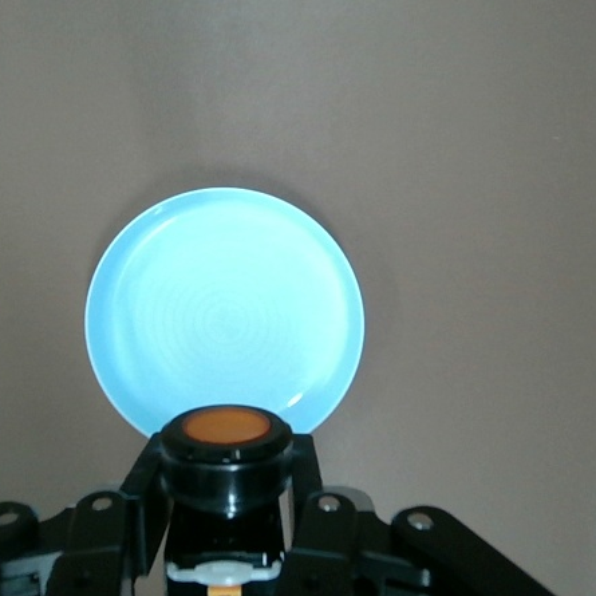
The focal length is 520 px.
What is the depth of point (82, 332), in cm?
36.2
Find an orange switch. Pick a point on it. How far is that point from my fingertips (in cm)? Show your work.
Where the fingertips would meet: at (230, 480), depth ≈ 16.4 cm
Orange switch: at (222, 437), depth ≈ 13.4 cm
Forward = object depth − fingertip depth = 13.4 − 16.4 = -3.0 cm
Right of the fingertips ≈ 0.0 cm
Down from the fingertips ≈ -2.3 cm
Distance = √(forward² + right² + down²) = √((-3.0)² + 0.0² + (-2.3)²) = 3.8 cm
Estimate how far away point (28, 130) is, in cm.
33.9
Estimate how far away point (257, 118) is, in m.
0.342
